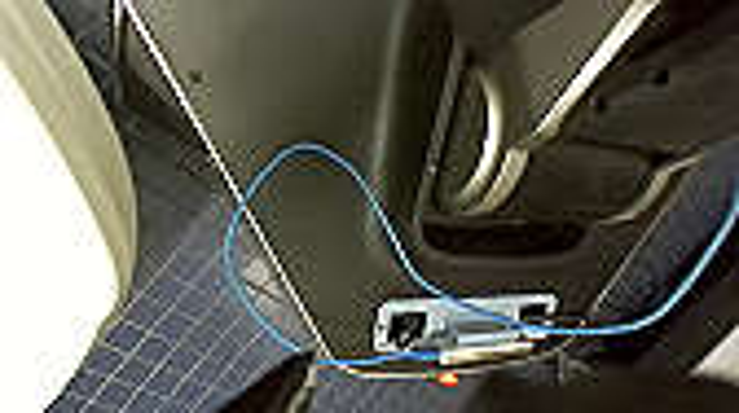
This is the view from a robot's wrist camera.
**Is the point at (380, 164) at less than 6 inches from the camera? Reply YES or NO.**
NO

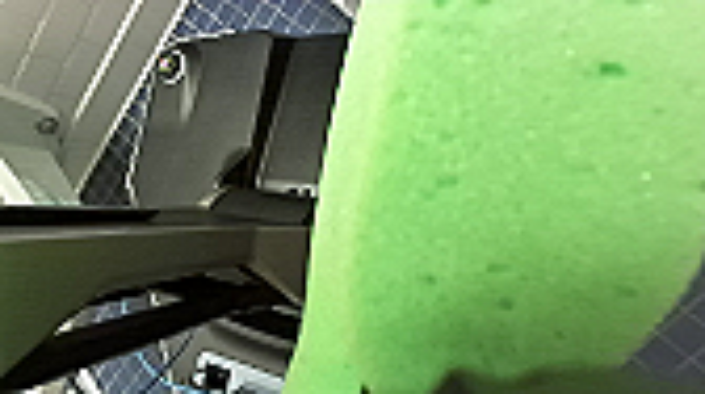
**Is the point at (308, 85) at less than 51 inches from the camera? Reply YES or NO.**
YES

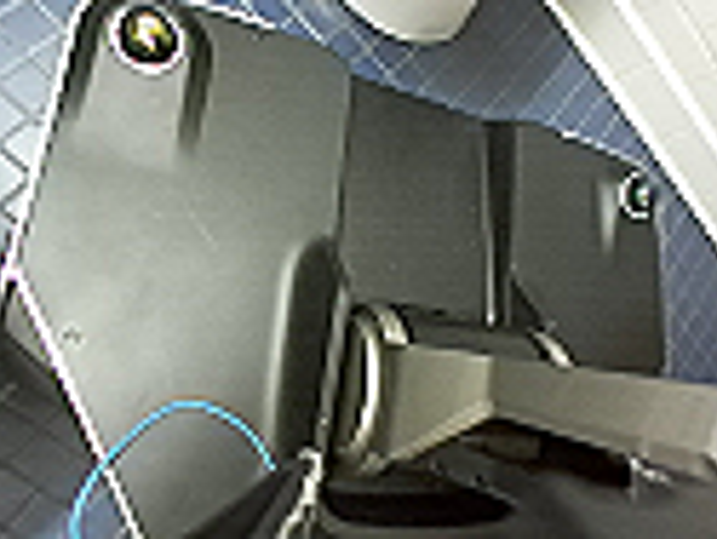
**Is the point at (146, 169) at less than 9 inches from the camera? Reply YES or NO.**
NO

